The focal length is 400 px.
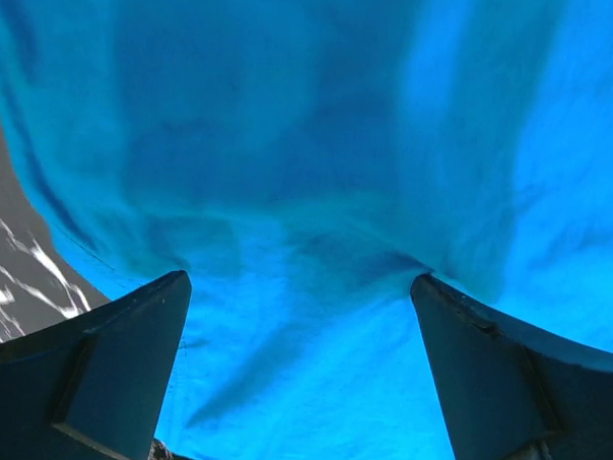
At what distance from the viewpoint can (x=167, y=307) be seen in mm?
127

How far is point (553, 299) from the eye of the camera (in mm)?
141

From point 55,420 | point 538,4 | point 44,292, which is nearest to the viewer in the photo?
point 55,420

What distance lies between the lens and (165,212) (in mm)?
131

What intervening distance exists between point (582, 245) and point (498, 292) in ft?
0.100

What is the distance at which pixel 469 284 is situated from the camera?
0.139 m

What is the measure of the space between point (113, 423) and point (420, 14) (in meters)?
0.122

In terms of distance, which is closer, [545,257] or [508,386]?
[508,386]

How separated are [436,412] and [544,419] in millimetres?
128

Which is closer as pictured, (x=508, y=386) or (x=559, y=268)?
(x=508, y=386)

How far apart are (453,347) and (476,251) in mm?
36

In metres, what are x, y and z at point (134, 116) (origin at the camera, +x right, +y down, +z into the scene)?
(-0.052, -0.034, 0.119)

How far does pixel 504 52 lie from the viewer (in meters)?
0.101

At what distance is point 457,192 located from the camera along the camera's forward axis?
0.123 m

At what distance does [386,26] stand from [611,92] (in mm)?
62

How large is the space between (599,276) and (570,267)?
0.034 ft

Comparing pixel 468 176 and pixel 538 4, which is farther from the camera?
pixel 468 176

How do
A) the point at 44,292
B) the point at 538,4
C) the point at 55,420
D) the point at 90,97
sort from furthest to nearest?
1. the point at 44,292
2. the point at 90,97
3. the point at 538,4
4. the point at 55,420

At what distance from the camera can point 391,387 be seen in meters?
0.180

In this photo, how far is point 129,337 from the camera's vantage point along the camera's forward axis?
0.100 meters

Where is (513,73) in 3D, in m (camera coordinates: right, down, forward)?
(0.055, -0.041, 0.104)

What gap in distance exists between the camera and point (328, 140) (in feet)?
0.378

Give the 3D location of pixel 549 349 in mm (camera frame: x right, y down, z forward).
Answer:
(49, 24, 79)
